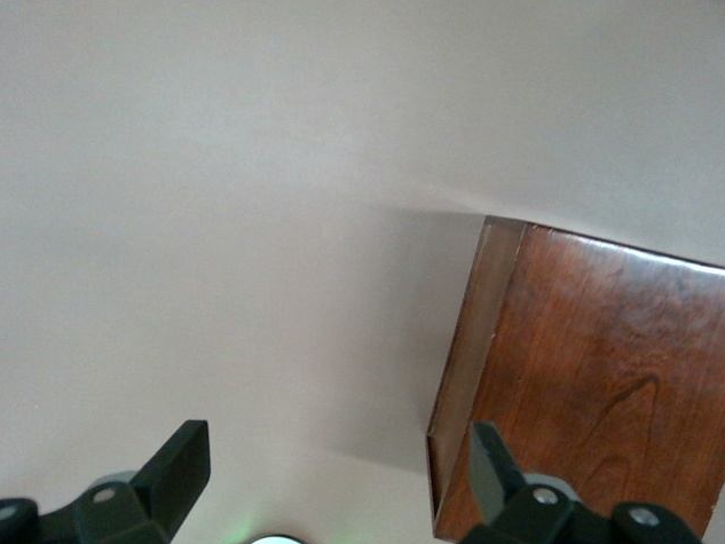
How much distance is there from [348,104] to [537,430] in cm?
47.5

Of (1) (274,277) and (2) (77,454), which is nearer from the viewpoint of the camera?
(1) (274,277)

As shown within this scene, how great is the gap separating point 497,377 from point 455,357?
0.534 feet

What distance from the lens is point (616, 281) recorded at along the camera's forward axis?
16.24 inches

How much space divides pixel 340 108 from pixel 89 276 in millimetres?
472

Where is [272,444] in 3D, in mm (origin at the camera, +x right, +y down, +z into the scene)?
(-146, 279, 712)

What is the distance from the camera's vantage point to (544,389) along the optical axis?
1.425ft

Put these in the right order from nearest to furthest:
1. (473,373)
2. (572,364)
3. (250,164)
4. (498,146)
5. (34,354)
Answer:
1. (572,364)
2. (473,373)
3. (498,146)
4. (250,164)
5. (34,354)

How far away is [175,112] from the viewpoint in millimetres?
649

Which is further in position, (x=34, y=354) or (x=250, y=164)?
(x=34, y=354)

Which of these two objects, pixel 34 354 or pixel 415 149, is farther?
pixel 34 354

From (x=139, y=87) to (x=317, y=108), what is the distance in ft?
0.88

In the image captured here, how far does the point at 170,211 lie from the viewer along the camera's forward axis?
2.205 ft

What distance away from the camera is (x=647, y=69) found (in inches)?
22.69

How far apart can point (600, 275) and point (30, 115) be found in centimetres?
80.5

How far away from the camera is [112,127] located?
0.66 meters

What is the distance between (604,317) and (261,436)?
0.54m

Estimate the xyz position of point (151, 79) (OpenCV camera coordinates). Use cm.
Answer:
(-30.6, -27.9, 64.5)

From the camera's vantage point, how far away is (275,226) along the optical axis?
0.66m

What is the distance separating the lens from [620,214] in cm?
60.5

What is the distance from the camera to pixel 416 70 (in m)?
0.61

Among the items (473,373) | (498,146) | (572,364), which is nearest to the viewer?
(572,364)

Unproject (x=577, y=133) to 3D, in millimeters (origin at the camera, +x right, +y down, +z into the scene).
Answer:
(291, -187, 596)
